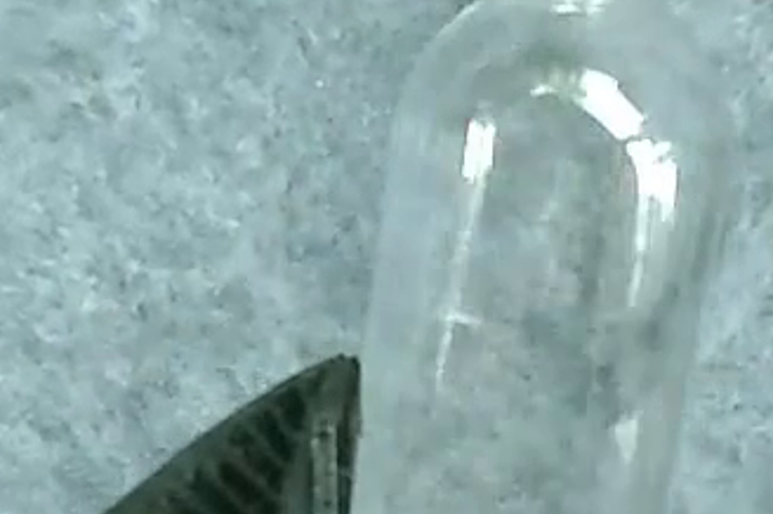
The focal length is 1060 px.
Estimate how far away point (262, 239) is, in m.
0.15
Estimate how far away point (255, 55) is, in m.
0.14
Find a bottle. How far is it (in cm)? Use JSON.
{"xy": [559, 156], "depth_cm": 15.0}
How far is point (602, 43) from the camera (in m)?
0.15
